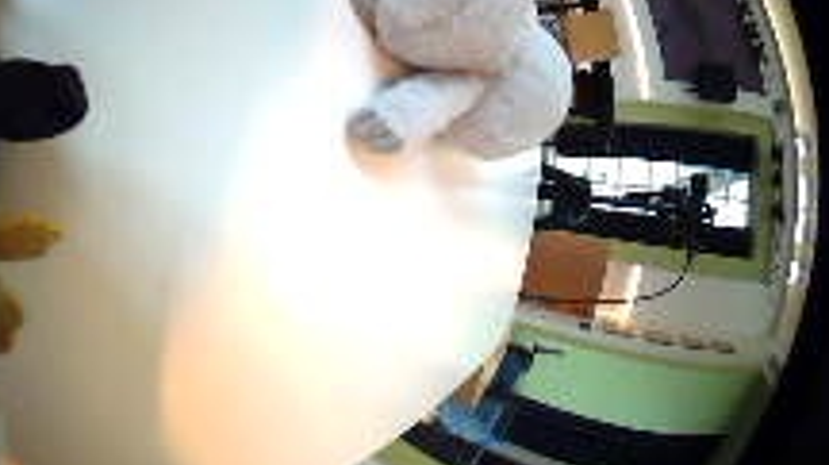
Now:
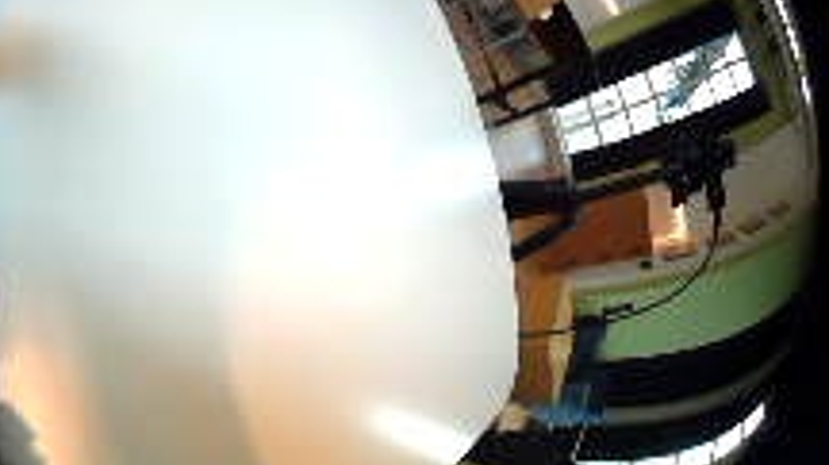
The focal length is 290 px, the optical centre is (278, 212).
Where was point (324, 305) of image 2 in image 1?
[489, 163]
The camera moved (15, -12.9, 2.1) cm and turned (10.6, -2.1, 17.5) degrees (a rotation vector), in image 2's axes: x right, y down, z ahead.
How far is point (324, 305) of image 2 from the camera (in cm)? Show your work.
Match in image 1: (489, 163)
Lens distortion: too large to triangulate
Depth by eye ≈ 20.7 cm
